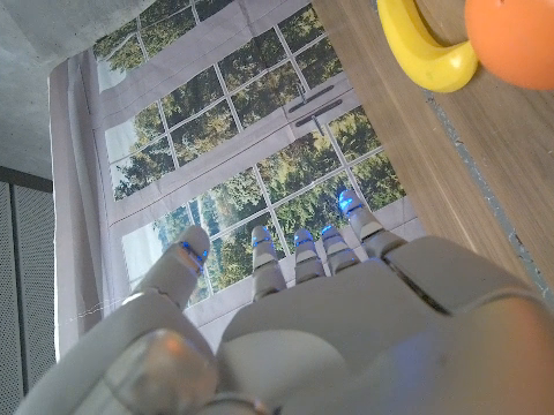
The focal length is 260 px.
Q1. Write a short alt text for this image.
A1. Robot hand above a printed window scene beside toy-like fruit.

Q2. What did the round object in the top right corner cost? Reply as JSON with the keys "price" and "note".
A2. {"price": null, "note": "The price can't be told from the photo."}

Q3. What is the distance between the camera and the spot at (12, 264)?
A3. 119.9cm

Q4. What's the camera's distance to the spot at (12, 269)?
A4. 119.2cm

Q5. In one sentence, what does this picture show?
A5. A grey robotic hand with blue light on its fingertips reaches over a printed picture of windows and trees, with a yellow banana-shaped object and a round orange object on a wood-look surface nearby.

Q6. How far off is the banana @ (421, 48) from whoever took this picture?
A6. 23.9cm

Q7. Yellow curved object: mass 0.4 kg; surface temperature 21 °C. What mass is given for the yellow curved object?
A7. 0.4 kg

